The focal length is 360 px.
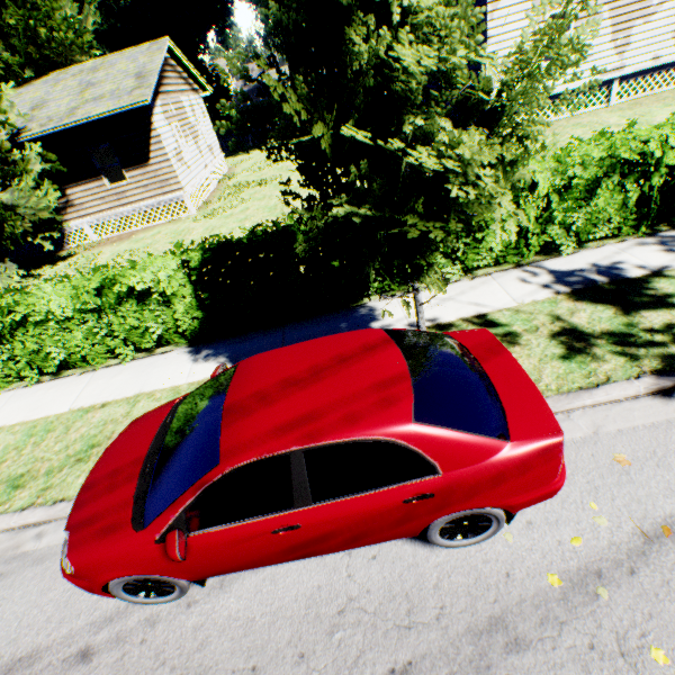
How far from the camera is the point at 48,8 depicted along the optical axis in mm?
16379

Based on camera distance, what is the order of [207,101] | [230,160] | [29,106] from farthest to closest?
[207,101] > [230,160] > [29,106]

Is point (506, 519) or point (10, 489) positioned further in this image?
point (10, 489)

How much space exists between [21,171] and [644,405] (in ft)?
59.9

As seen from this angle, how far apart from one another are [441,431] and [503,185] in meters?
2.53

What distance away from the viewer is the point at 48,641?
350 centimetres

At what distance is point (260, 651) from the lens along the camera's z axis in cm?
308

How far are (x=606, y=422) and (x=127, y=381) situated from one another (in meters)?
7.43

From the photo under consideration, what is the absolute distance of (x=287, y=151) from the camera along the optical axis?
3.42m

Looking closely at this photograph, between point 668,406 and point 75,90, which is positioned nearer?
point 668,406

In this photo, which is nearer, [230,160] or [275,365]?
[275,365]

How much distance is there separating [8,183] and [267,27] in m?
16.0

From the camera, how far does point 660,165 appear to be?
6120 mm

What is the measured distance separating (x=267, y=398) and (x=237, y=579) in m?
1.98

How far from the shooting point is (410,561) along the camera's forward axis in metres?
3.39

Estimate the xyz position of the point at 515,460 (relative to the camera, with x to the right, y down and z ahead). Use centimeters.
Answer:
(138, 96, 282)

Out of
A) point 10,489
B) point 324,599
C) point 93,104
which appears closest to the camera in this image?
point 324,599

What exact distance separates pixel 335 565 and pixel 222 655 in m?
1.21

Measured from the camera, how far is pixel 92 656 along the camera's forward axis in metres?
3.31

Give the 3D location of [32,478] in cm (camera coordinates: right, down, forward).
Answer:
(-450, 208, 520)

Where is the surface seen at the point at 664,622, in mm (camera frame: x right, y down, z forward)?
(2433, 2125, 2709)

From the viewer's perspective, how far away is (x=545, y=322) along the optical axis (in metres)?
5.45

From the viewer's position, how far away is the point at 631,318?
5.11 metres
